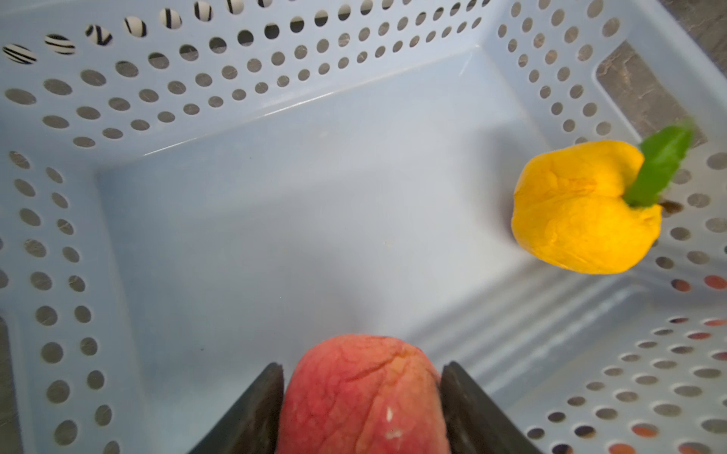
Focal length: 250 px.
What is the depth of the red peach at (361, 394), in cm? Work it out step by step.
Real size ≈ 5.0 cm
Endpoints: (285, 394), (439, 394)
Apparent size = 439 − 285 = 154 px
Distance from the camera = focal length × real size ÷ apparent size = 250 × 5.0 ÷ 154 = 8.1 cm
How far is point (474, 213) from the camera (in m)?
0.179
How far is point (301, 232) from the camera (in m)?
0.163
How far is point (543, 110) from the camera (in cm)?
19.6
